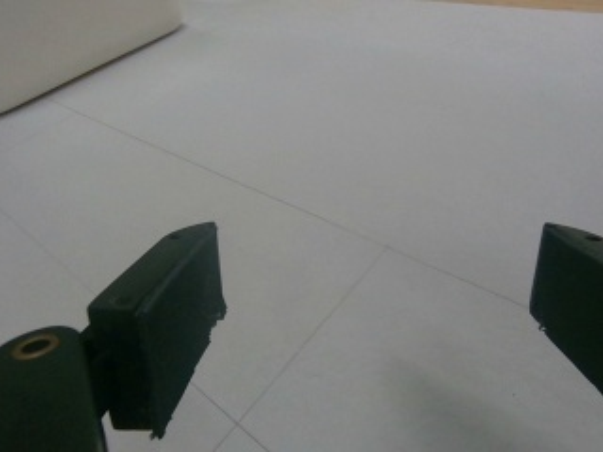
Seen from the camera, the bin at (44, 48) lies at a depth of 36.1cm.
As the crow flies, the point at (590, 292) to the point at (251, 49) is 37.3cm.
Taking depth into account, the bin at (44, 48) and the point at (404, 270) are 36.2cm apart.
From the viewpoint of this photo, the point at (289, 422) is 13.5cm away.
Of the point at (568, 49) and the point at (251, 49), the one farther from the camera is the point at (251, 49).
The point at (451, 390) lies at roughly 13.1cm from the camera.
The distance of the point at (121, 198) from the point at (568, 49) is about 31.9cm.
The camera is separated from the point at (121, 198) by 24.8cm.
